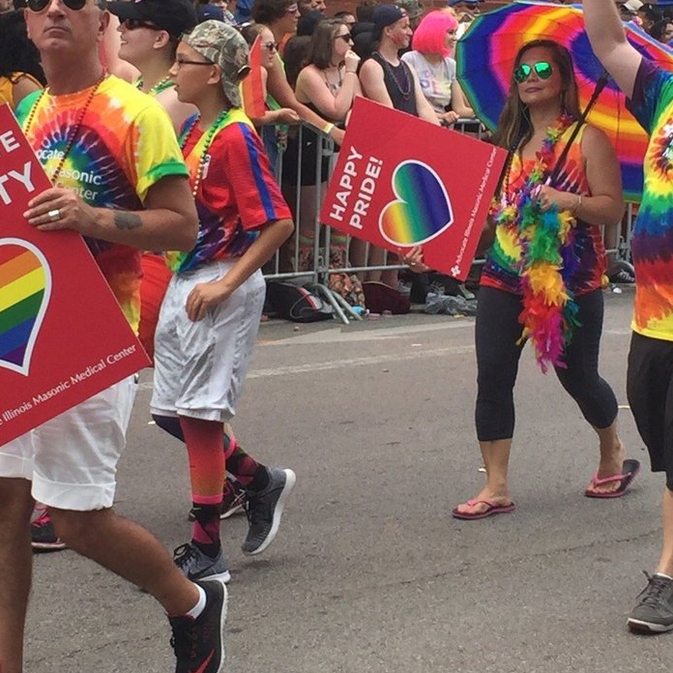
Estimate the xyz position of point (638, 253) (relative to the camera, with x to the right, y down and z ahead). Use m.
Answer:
(0.97, -0.27, 5.91)

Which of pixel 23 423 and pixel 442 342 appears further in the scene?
pixel 442 342

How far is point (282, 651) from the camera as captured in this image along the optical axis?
5482 millimetres

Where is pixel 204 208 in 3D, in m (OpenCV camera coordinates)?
(-0.44, -0.43, 6.20)

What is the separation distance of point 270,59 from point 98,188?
6.52 metres

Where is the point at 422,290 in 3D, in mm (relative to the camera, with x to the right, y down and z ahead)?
(579, -311, 12457)

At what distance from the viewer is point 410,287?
1269 centimetres

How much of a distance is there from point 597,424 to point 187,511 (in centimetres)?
169

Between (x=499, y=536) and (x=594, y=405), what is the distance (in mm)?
826

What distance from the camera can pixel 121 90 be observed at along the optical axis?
4803 mm

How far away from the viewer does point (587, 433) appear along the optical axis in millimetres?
8621

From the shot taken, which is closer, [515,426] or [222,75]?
[222,75]

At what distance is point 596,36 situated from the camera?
592cm

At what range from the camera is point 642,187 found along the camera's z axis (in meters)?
6.79

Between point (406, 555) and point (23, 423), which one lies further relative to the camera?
point (406, 555)

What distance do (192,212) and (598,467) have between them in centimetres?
349

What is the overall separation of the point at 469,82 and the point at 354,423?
198 cm

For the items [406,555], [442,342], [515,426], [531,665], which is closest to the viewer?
[531,665]

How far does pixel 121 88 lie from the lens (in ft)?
15.8

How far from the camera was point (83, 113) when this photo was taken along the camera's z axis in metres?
4.75

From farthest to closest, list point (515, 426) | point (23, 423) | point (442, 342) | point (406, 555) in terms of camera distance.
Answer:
point (442, 342), point (515, 426), point (406, 555), point (23, 423)

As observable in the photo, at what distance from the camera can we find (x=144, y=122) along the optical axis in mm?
4743

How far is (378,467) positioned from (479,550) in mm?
1267
